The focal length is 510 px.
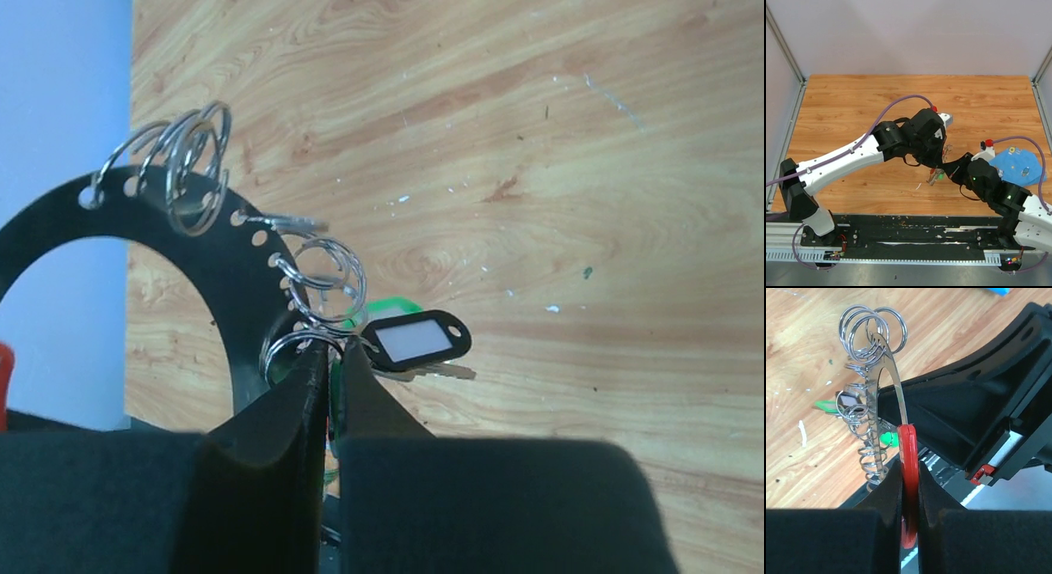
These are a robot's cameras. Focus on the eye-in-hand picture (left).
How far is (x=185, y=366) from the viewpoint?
1.836ft

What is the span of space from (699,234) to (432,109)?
171 millimetres

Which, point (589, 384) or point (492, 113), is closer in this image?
point (589, 384)

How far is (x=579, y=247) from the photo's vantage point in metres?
0.257

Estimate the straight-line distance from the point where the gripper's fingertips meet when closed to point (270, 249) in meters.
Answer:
0.036

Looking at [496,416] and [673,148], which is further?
[496,416]

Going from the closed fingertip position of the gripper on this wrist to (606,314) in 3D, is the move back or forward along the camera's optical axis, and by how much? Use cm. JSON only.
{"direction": "forward", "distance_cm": 9.8}

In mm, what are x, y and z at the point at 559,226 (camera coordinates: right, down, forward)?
(90, -31, 265)

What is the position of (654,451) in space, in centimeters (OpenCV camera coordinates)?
(12.0, 7.2, 23.1)

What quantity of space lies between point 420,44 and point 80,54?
2.058 ft

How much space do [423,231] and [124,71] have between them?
67.1 centimetres

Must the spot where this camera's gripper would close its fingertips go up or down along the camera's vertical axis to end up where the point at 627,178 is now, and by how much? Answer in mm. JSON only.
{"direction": "up", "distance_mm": 69}

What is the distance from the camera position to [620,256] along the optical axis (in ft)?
0.800

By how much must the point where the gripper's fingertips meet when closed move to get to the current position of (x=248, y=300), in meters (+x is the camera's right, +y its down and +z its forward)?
(-0.026, -0.015, 0.000)

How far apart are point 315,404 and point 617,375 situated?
7.49 inches

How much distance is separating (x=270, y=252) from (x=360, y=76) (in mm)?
265

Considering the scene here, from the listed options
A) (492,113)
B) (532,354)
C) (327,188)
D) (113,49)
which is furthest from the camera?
(113,49)

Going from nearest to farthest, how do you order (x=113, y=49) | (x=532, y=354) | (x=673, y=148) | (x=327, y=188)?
(x=673, y=148) → (x=532, y=354) → (x=327, y=188) → (x=113, y=49)

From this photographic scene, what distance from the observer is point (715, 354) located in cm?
21.6

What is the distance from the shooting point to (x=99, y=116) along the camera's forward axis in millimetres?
731

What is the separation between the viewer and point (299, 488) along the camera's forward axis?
0.216 ft

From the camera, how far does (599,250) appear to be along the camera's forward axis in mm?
250

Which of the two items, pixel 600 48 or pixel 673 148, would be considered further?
pixel 600 48

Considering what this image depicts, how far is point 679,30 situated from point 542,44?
0.066m

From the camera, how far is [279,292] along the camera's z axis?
0.489ft

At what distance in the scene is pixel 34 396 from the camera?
2.173 ft

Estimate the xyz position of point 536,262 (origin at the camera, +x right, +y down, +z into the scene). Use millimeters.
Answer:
(81, -13, 273)
